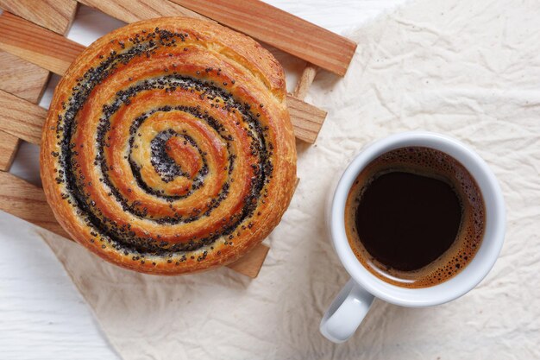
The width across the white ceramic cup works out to 7 cm.
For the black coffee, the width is 7 cm.
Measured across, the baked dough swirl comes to 11 cm.
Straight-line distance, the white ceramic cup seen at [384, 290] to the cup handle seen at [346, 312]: 2 cm.
